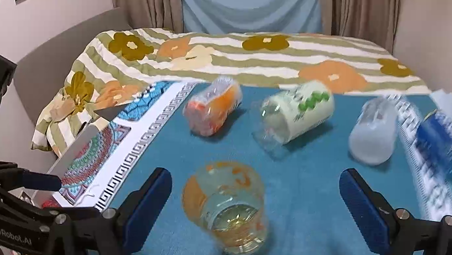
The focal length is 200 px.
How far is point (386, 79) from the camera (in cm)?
72.7
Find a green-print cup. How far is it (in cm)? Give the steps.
Location: (295, 115)
Opposite edges: (285, 90), (308, 130)
Span in the image = sqrt((308 - 285)**2 + (130 - 90)**2) = 46 px
True span ~ 6.0 cm
Depth = focal length * true span / span in the image = 200 * 6.0 / 46 = 26.1 cm
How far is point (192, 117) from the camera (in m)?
0.275
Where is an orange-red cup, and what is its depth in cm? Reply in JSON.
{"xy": [214, 105], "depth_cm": 27.4}
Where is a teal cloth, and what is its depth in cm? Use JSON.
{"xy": [302, 184], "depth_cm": 22.0}
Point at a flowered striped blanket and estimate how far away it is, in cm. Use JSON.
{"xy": [253, 56], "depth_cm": 95.1}
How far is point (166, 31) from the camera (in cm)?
136.7
